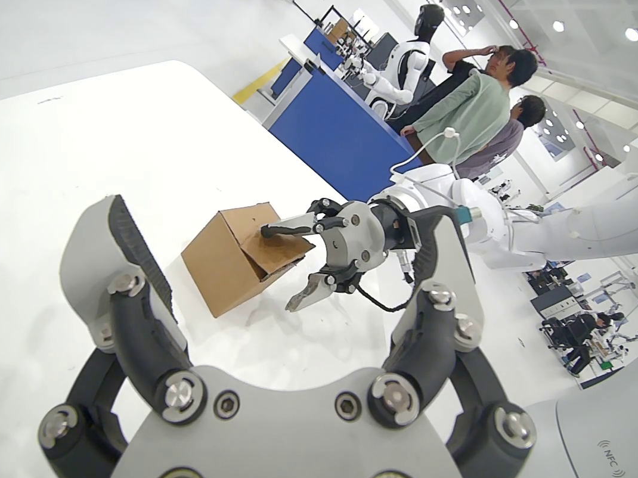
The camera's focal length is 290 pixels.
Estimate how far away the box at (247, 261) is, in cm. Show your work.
Physical size ≈ 8.4 cm
Edges: (212, 218), (267, 285)
Apparent size = √((267 - 212)² + (285 - 218)²) = 87 px
Distance from the camera = focal length · physical size / apparent size = 290 · 8.4 / 87 = 28.0 cm
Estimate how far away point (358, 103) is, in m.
1.092
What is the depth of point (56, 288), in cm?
21.6
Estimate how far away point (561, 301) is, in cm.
473.2
